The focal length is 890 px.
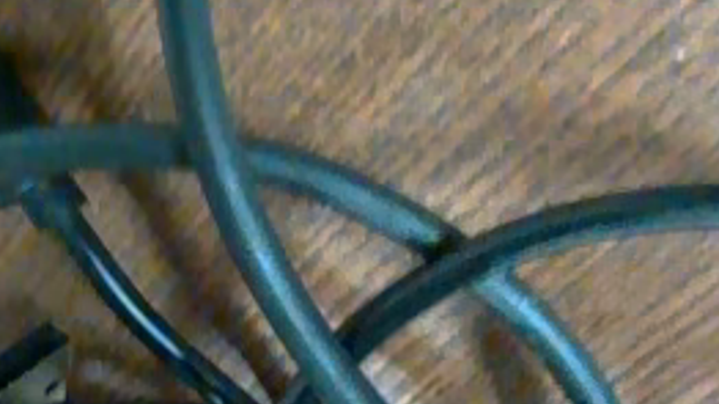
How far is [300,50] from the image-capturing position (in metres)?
0.089

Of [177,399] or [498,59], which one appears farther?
[177,399]

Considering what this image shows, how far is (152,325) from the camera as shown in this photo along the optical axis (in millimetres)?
99

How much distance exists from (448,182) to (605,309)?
2.0 centimetres

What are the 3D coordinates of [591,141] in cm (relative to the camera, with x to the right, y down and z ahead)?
(2.2, -0.6, 8.6)

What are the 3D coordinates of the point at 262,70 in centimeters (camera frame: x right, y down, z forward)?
(-1.0, -1.3, 9.1)

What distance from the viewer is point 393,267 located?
0.313ft

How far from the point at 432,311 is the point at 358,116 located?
0.022 metres

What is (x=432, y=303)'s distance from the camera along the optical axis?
0.089 metres

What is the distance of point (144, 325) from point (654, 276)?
0.054m

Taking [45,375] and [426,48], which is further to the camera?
[45,375]

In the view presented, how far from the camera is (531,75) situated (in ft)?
0.280

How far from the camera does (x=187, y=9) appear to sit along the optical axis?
77 mm

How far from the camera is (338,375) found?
0.078m

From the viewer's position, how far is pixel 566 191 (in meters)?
0.089

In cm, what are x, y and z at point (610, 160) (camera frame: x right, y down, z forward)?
(2.3, -0.4, 8.7)

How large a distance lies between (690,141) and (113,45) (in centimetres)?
5.8

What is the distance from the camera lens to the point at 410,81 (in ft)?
0.289

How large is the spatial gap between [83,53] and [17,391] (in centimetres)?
4.2

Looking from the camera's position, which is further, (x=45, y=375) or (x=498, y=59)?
(x=45, y=375)

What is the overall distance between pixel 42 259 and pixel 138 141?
0.031 m
